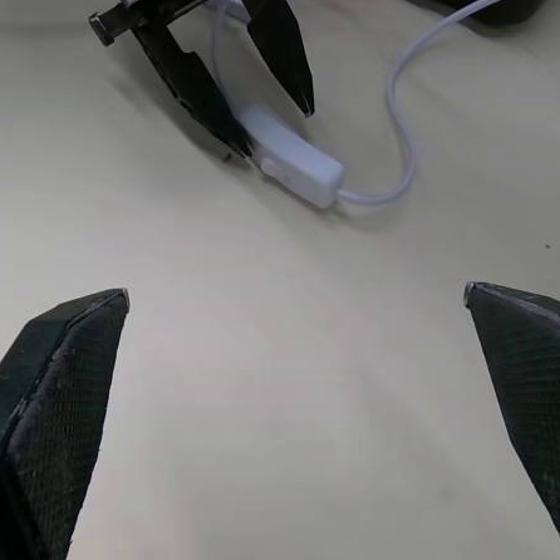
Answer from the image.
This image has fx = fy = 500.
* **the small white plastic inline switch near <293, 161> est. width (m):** 0.02
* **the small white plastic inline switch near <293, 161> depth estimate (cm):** 23
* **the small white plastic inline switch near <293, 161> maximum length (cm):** 6
